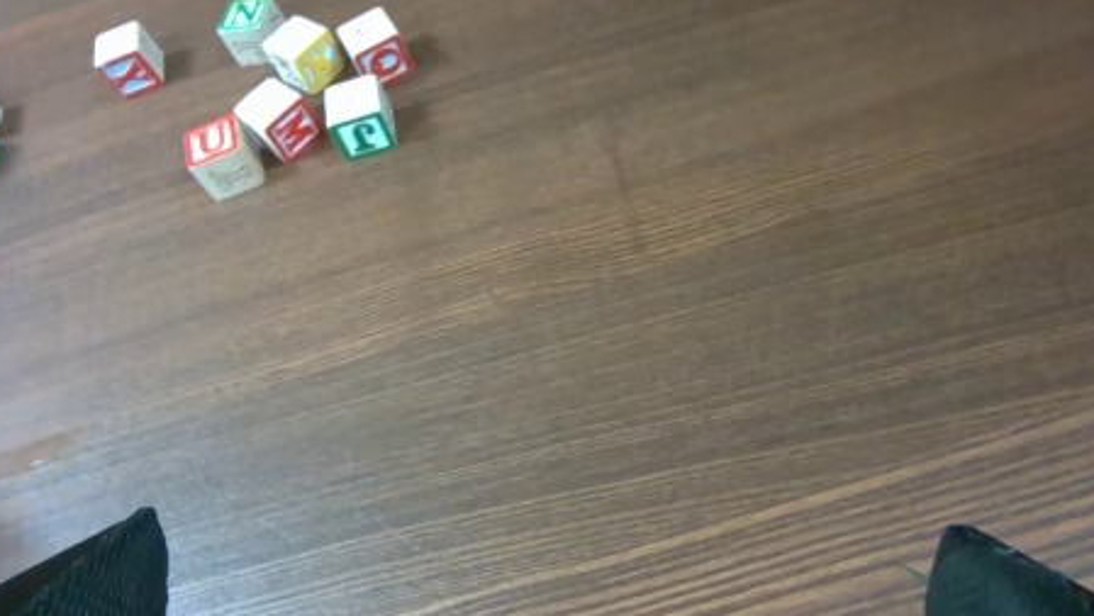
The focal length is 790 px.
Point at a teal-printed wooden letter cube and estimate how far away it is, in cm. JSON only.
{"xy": [364, 130], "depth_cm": 42.9}
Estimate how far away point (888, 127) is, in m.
0.38
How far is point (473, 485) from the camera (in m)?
0.33
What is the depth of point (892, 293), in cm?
33.4
